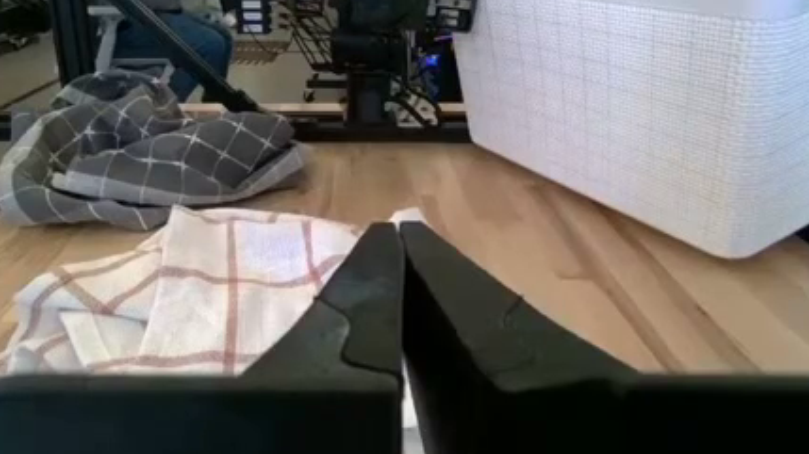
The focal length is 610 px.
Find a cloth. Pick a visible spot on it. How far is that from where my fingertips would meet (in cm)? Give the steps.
Where the fingertips would meet: at (392, 261), depth ≈ 10.9 cm
Cloth: at (115, 159), depth ≈ 58.9 cm
Ahead = object depth - fingertip depth = 58.9 - 10.9 = 48.0 cm
Right of the fingertips ≈ -22.0 cm
Down from the fingertips ≈ -1.7 cm
Straight-line distance = √(ahead² + right² + down²) = √(48.0² + (-22.0)² + (-1.7)²) = 52.8 cm
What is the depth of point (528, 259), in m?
0.469
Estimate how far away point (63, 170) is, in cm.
61.4
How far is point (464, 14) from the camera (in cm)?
60.2
